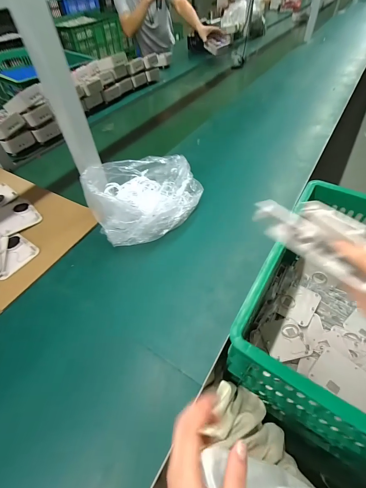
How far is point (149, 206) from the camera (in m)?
0.524
